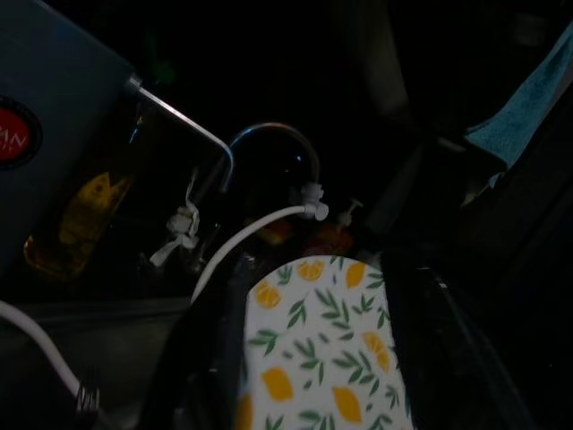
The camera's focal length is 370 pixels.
<question>Can you tell how far the spot at pixel (11,331) is from the camera in centimetres? Tell me briefly.</question>
<answer>It's roughly 32.9 centimetres from the lens.</answer>
<question>Can you tell how far the spot at pixel (91,298) is from the camera in centimetres? Tell me briefly.</question>
<answer>It's roughly 42.8 centimetres from the lens.</answer>
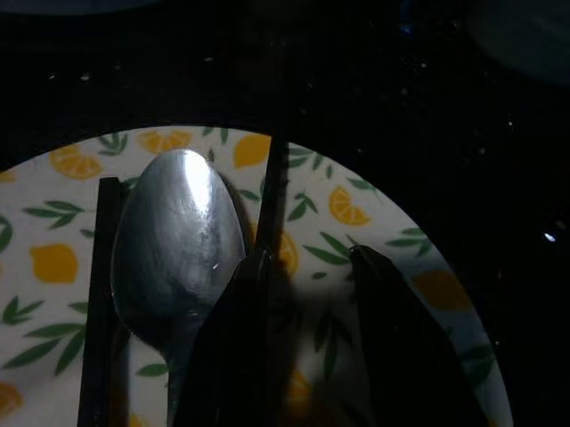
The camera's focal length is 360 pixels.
<question>Can you tell how far the spoon at (178,232) is from the camera in centimetres? Tell me briefly.</question>
<answer>It's roughly 11.2 centimetres from the lens.</answer>
<question>Can you tell how far the spot at pixel (93,403) is from the camera in centimetres? Tell me briefly.</question>
<answer>It's roughly 9.9 centimetres from the lens.</answer>
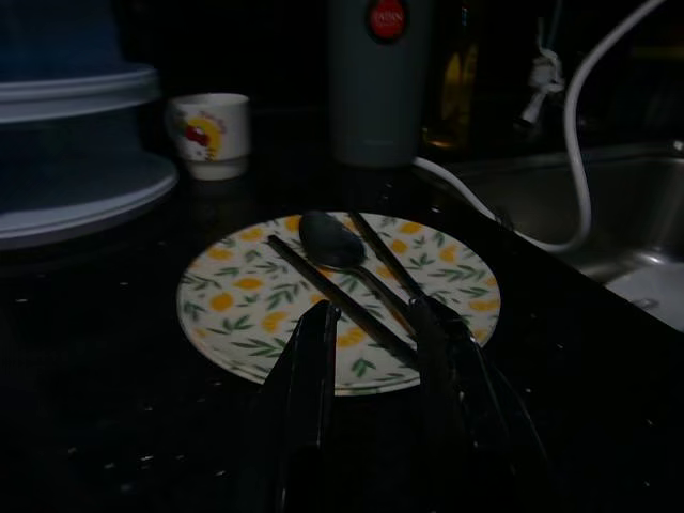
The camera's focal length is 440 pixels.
<question>Can you tell how far the spot at pixel (176,208) is from the camera in centimetres? Tell me briefly.</question>
<answer>It's roughly 40.4 centimetres from the lens.</answer>
<question>Can you tell how far the spot at pixel (309,314) is from the camera in centimetres? Tell me briefly.</question>
<answer>It's roughly 10.0 centimetres from the lens.</answer>
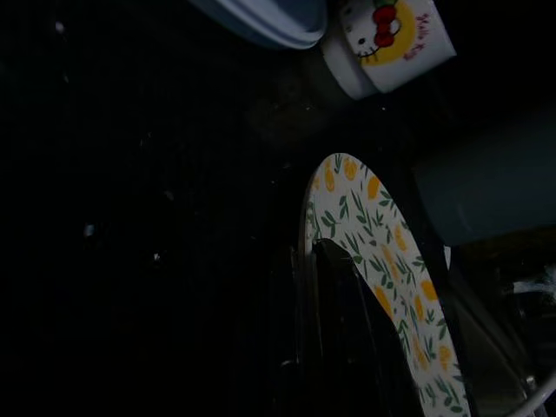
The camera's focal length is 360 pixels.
<question>Can you tell how far the plate at (382,261) is from the camera in centimetres? Tell me briefly.</question>
<answer>It's roughly 22.0 centimetres from the lens.</answer>
<question>Can you tell how far the spot at pixel (446,43) is from the camera in centimetres? Tell me briefly.</question>
<answer>It's roughly 23.8 centimetres from the lens.</answer>
